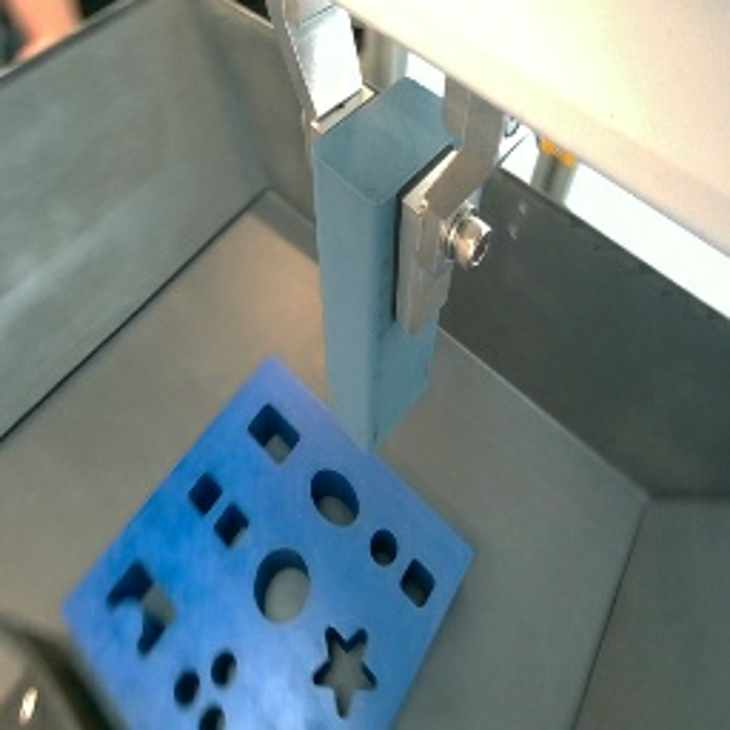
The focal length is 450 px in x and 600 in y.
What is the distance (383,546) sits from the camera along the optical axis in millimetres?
377

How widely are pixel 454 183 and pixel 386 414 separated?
0.089 metres

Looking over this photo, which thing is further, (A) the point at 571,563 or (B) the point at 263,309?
(B) the point at 263,309

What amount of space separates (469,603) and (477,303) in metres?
0.220

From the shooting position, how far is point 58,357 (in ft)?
1.514

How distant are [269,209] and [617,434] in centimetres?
44.5

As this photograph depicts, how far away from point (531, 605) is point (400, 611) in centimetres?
13.0

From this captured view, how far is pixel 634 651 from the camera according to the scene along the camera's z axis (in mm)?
344

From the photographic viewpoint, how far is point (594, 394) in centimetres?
42.2

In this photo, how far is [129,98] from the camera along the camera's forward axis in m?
0.491

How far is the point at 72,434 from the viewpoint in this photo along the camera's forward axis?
0.443 meters

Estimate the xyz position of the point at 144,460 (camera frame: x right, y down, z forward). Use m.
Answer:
(-0.209, 0.071, 0.434)

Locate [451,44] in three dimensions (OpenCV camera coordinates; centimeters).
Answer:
(1.7, -4.2, 7.8)

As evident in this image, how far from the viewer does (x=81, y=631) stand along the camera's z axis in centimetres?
32.5

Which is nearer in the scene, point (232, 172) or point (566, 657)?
point (566, 657)

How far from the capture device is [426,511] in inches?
14.46

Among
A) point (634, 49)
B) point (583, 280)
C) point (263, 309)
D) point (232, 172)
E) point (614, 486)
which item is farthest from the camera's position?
point (232, 172)

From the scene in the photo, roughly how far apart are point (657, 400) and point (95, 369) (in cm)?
55.1

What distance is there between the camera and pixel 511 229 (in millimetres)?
411

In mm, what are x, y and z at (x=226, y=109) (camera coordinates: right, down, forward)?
(-165, -243, 561)

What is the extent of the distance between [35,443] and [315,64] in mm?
459

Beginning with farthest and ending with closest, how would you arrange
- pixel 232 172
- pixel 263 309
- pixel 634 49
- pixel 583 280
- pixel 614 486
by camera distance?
pixel 232 172 > pixel 263 309 > pixel 614 486 > pixel 583 280 > pixel 634 49

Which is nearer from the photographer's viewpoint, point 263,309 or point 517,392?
point 517,392
